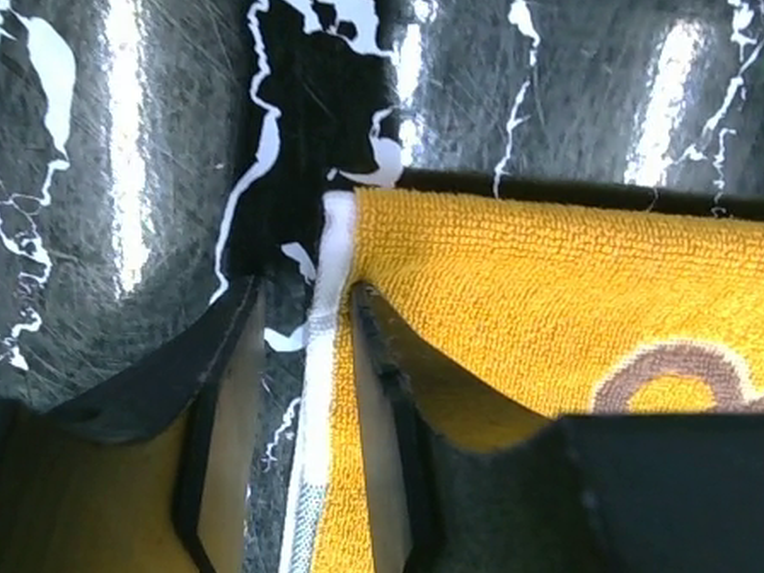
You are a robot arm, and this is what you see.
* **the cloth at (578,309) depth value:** 0.149 m
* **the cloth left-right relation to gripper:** right
